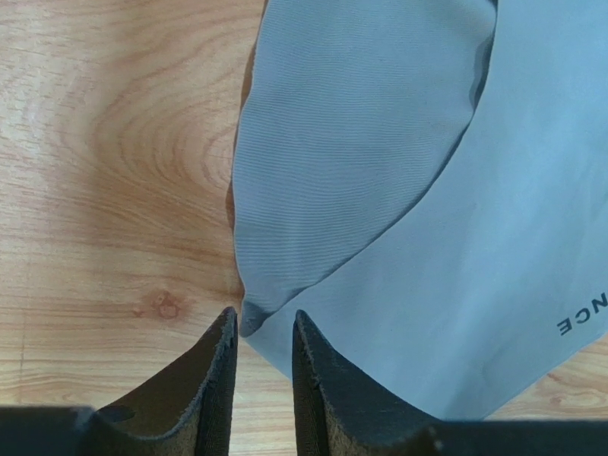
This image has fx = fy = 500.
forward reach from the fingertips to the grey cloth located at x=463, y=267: 30 mm
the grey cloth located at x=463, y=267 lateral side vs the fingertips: right
